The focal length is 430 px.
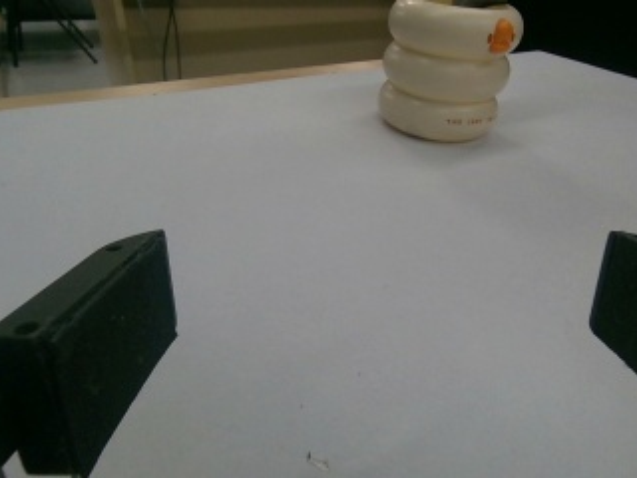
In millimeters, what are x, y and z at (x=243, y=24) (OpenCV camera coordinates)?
(-249, -718, 1447)

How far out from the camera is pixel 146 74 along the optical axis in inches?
57.09

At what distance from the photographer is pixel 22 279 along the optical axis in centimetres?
19.4

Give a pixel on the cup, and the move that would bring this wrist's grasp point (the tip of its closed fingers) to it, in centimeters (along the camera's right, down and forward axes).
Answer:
(448, 70), offset (8.2, -13.1, 20.1)

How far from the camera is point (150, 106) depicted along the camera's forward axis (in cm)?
37.3

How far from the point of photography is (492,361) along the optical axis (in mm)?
171

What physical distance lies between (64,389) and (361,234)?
0.189m

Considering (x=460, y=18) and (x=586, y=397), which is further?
(x=460, y=18)

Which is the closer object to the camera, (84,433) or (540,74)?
(84,433)

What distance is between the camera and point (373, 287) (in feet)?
0.666

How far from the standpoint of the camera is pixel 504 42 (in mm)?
299

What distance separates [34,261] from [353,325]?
0.151m

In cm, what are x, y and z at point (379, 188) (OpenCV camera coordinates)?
(4.0, -3.3, 28.0)

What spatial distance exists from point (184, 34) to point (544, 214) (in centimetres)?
143.0

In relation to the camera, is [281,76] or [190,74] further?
[190,74]

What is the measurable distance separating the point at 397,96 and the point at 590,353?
24.1cm

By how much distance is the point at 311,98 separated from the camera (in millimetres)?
416

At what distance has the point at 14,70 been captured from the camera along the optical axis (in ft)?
8.525
